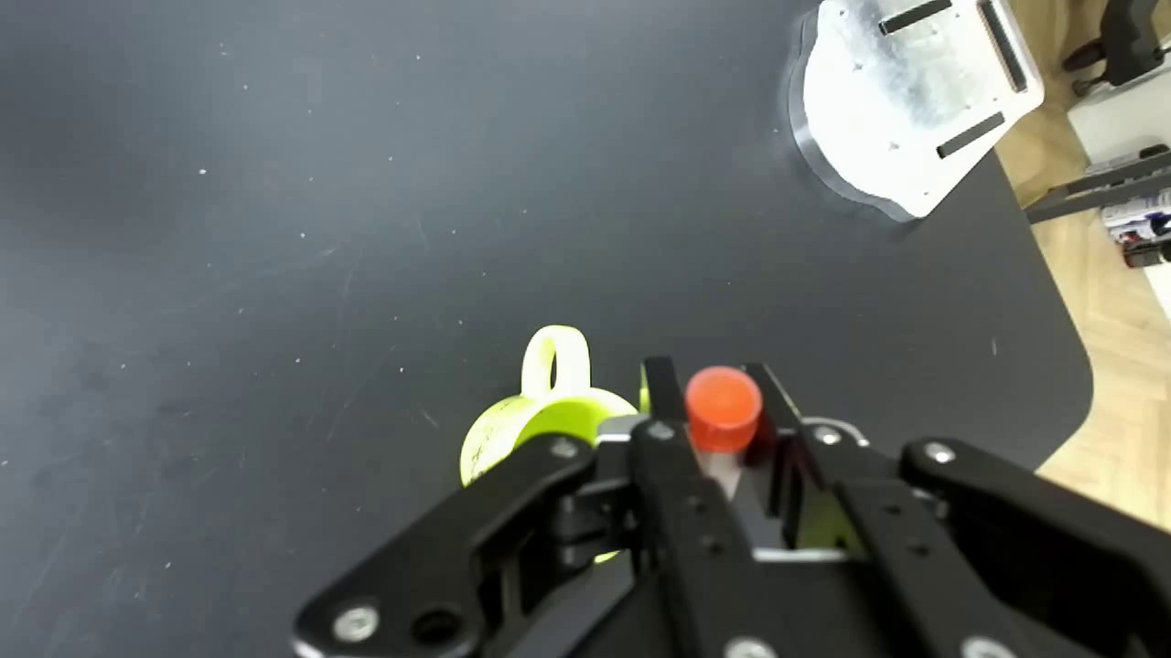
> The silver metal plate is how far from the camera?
Looks like 548 millimetres.
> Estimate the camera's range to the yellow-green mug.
About 351 millimetres.
